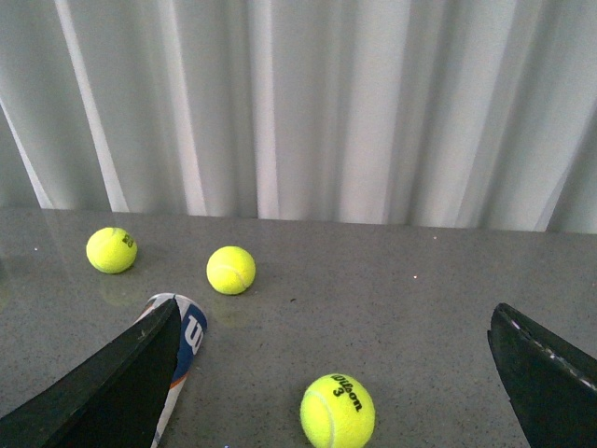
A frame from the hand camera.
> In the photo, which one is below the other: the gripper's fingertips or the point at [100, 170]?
the gripper's fingertips
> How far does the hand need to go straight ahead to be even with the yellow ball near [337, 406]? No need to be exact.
0.13 m
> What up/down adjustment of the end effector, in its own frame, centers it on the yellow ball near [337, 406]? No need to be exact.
0.23 m down
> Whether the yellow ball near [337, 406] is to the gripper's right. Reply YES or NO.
YES
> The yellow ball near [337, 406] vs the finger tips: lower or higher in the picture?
lower
